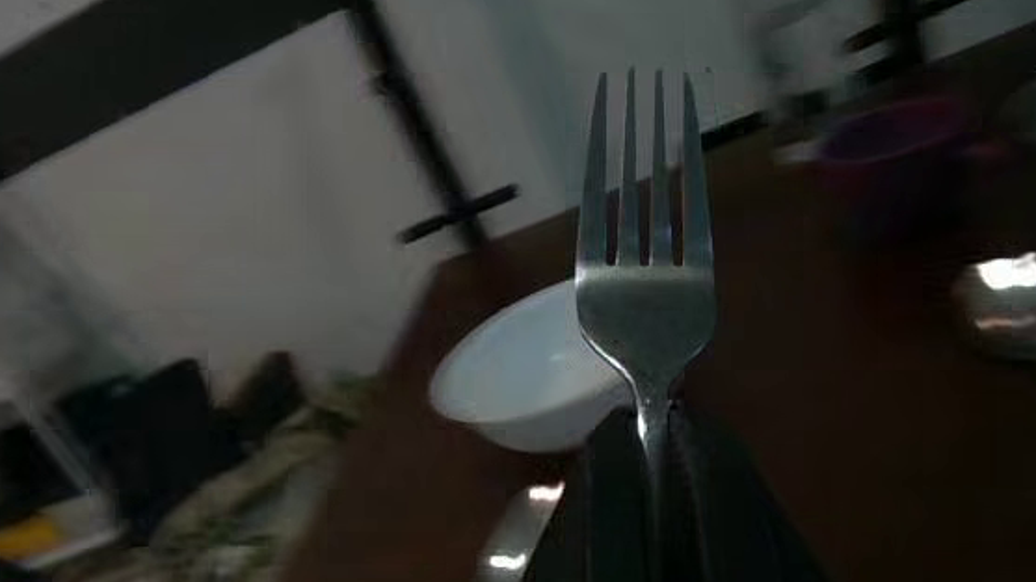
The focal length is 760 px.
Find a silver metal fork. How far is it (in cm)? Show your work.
Position in the image: (646, 313)
Edges: (577, 291), (713, 282)
Size in the image = √((713 - 577)² + (291 - 282)²) = 136 px
Real size ≈ 2.3 cm
Distance from the camera = focal length × real size / size in the image = 760 × 2.3 / 136 = 12.9 cm
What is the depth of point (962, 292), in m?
0.442
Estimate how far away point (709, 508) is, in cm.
8.1
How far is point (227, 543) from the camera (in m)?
1.158
